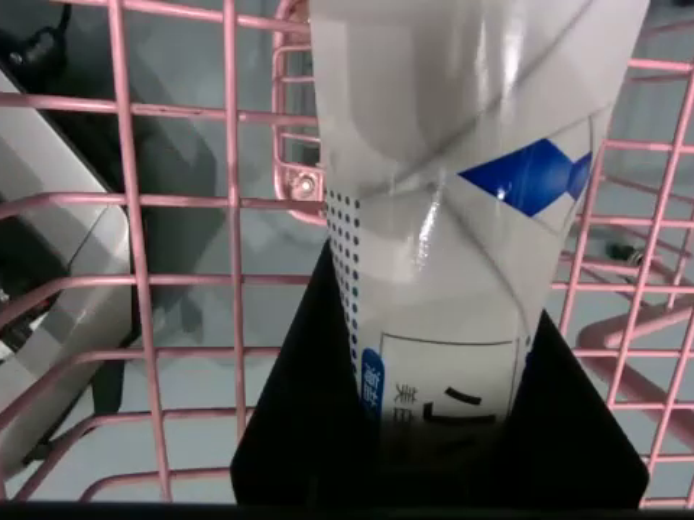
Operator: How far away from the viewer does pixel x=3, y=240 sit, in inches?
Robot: Looks like 20.7 in.
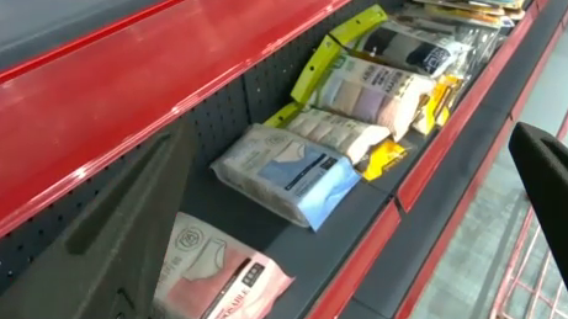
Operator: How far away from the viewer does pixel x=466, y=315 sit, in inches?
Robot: Looks like 39.3 in.
